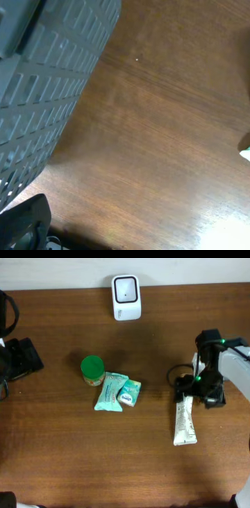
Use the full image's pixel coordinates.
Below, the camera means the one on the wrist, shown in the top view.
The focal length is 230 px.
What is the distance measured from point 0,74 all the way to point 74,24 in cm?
8.6

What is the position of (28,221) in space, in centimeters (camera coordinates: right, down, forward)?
(-3.4, 3.5, 8.7)

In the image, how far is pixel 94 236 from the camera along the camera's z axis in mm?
437

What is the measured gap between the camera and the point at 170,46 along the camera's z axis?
14.59 inches

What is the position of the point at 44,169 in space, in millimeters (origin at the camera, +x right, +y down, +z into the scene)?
(-142, 81, 433)

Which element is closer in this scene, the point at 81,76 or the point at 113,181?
the point at 81,76

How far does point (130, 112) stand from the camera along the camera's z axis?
0.396 metres

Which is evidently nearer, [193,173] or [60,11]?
[60,11]

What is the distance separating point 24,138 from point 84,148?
6.81 inches

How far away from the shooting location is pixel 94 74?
39.8cm

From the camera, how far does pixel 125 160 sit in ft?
1.338

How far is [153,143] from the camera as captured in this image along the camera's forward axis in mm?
395

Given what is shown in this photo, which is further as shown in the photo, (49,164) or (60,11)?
(49,164)

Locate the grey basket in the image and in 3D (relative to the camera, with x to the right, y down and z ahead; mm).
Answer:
(9,104), at (-84, -15, 184)

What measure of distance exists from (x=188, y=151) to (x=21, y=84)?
11.33 inches

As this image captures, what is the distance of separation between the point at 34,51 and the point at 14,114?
57mm

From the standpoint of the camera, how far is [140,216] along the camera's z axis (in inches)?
16.41

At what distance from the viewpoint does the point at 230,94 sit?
36.2cm
